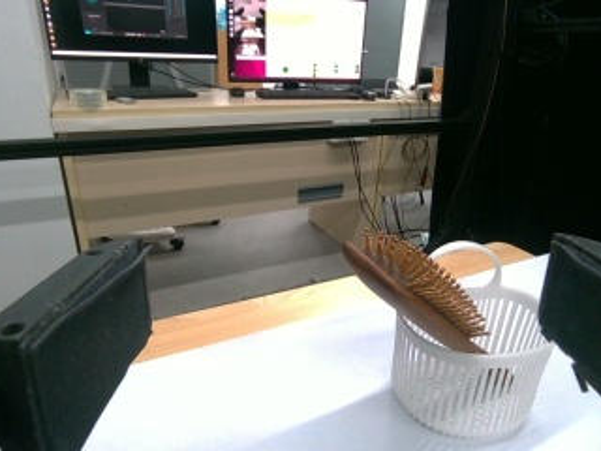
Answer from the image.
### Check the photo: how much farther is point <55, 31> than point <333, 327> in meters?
Point <55, 31> is farther by 0.94 m.

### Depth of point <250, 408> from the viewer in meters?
The camera is 0.37 m from point <250, 408>.

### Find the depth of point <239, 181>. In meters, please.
About 1.52 m from the camera.

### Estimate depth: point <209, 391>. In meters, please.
Point <209, 391> sits about 0.38 m away.

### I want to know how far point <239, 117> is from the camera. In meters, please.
Its depth is about 1.39 m.

